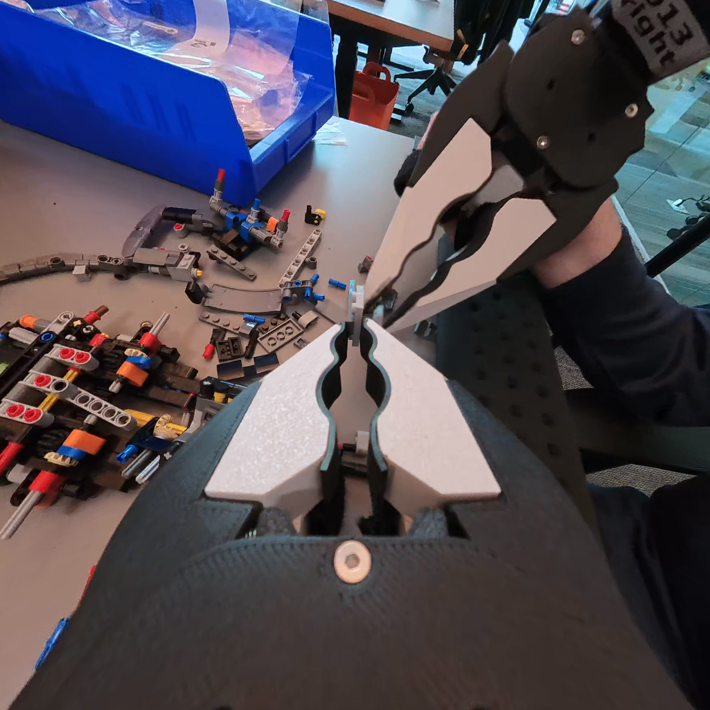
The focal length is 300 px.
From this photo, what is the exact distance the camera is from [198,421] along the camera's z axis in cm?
16.3

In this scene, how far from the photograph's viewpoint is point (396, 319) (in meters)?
0.161

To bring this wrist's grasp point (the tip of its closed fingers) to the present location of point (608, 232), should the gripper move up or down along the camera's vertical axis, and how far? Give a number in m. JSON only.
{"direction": "up", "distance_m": 0.078}

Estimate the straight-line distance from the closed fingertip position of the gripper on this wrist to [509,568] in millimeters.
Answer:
117

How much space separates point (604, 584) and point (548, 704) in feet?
0.075

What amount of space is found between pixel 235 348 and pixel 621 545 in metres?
0.389

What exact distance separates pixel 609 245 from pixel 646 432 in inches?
9.95

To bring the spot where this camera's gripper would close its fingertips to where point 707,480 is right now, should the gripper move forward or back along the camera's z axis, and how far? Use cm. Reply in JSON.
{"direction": "forward", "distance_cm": 15.1}

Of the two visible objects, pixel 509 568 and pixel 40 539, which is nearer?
pixel 509 568

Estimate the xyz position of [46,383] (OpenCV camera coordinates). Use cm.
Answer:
(-15.1, 1.4, 14.6)

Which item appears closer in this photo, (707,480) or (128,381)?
(128,381)

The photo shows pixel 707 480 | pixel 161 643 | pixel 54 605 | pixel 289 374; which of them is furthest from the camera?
pixel 707 480

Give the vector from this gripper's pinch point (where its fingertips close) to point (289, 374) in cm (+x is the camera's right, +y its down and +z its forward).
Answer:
(-2.2, 2.2, -5.4)

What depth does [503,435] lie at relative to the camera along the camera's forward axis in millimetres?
76

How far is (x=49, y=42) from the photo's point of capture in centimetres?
21.6

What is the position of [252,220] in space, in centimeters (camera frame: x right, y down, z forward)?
(-8.9, -11.6, 25.7)

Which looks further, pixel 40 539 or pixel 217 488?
pixel 40 539

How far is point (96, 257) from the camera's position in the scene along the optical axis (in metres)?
0.225

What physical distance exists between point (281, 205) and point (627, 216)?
2.738 meters

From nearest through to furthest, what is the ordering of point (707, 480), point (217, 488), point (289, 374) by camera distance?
point (217, 488) < point (289, 374) < point (707, 480)

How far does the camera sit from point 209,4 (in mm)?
316

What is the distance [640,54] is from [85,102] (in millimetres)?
376

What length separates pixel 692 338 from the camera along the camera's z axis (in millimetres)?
301

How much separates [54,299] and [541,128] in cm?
31.1

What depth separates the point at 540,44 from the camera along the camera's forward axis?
13.0 cm

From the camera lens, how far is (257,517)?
0.060 meters

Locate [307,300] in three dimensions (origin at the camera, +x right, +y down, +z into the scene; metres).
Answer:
(-0.039, -0.045, 0.247)
